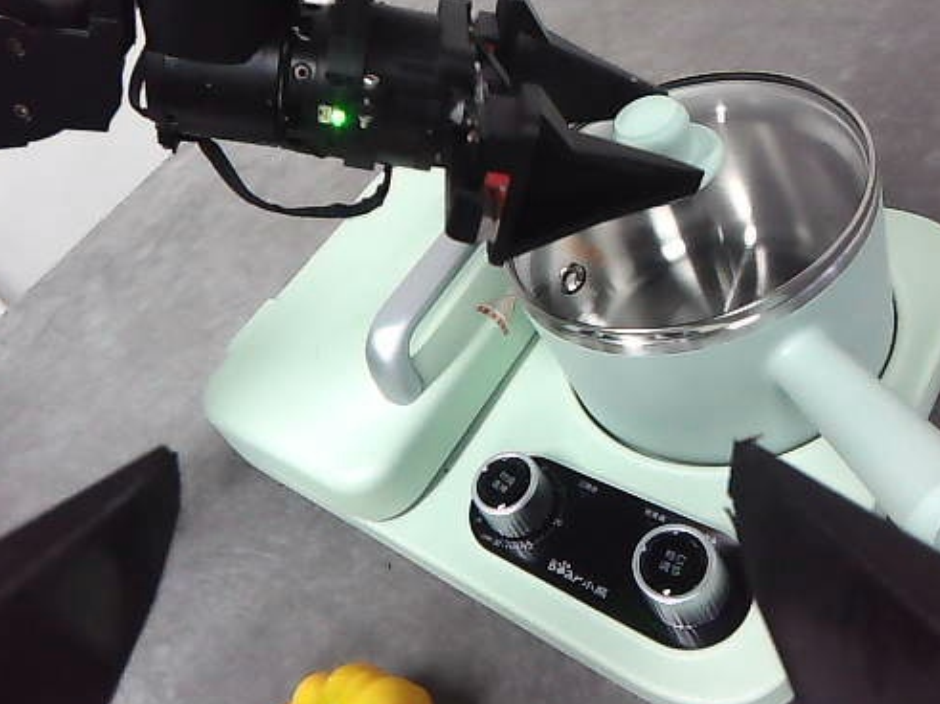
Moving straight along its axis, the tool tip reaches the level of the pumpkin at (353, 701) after 17.7 centimetres.
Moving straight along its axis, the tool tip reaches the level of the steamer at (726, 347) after 17.8 centimetres.
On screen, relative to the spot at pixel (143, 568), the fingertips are higher.
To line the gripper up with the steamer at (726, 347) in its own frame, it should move 9.9 centimetres to the right and 7.0 centimetres down.
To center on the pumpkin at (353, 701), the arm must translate left.
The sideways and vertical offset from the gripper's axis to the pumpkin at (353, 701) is 4.4 centimetres to the left and 24.0 centimetres down.
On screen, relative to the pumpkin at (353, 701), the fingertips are higher.
